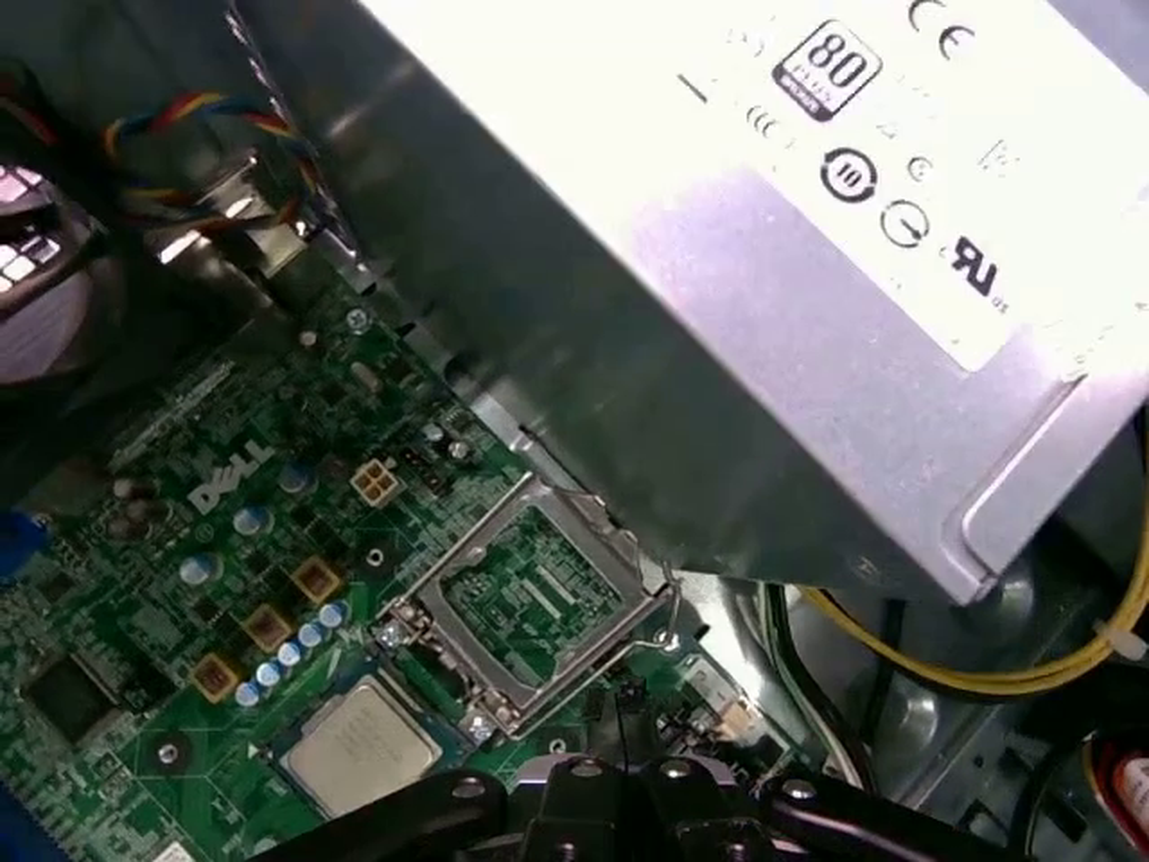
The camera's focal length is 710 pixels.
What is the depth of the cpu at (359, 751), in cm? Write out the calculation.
Real size ≈ 3.4 cm
Edge pixels: (308, 795), (408, 710)
Apparent size = √((408 − 308)² + (795 − 710)²) = 131 px
Depth = focal length × real size ÷ apparent size = 710 × 3.4 ÷ 131 = 18.4 cm
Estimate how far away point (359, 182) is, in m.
0.146
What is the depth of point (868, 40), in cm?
8.2
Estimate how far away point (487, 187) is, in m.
0.090
